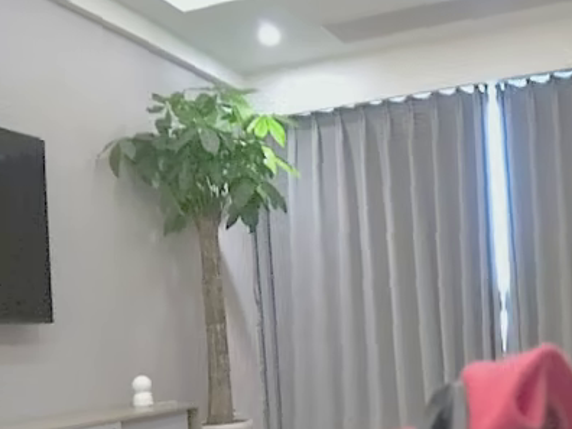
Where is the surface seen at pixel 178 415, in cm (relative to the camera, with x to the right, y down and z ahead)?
(-44.6, 83.5, 306.3)

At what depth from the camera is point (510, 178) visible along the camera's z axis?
3652 mm

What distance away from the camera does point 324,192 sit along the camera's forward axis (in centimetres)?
419.7

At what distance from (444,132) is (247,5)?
3.701 feet

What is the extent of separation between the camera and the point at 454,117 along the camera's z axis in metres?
3.866

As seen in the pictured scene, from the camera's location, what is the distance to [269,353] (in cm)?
420.7

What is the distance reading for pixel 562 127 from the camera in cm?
355.8

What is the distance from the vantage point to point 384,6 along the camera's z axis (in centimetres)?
366.8

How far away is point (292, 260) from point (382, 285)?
0.571m

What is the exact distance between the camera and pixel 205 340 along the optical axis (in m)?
3.584

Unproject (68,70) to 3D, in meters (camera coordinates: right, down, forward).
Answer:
(-0.867, -0.576, 3.432)

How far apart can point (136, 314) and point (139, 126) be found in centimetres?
88.9

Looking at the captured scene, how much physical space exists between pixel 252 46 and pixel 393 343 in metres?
1.750

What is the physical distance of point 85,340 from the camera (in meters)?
3.215

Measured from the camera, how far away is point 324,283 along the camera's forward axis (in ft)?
13.481

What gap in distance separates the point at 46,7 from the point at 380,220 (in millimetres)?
1770

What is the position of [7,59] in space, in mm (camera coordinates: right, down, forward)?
(-1017, -560, 3183)
